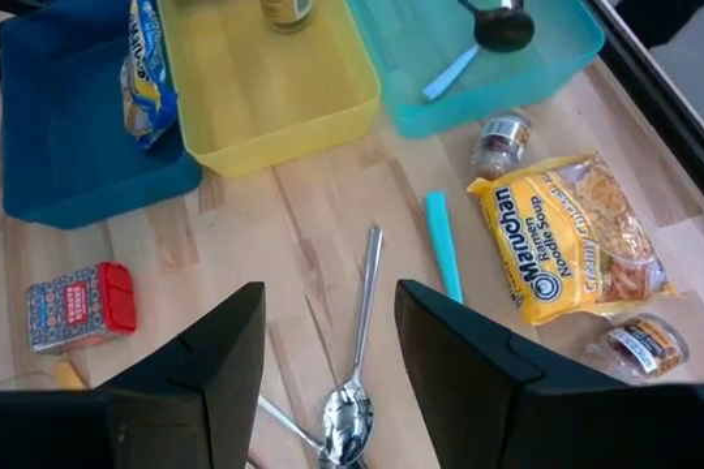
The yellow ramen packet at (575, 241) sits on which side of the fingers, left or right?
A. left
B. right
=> B
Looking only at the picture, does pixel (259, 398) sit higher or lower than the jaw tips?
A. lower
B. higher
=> A
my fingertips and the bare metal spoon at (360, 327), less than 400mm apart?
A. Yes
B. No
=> A
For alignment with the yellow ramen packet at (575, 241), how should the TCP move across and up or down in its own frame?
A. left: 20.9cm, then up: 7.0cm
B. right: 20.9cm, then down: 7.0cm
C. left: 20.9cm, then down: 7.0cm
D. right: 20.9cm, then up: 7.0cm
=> B
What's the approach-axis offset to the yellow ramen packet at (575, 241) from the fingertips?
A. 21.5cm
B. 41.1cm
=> A
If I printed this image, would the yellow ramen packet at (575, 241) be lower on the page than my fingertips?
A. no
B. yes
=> A
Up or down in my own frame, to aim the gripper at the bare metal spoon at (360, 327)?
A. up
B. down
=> B
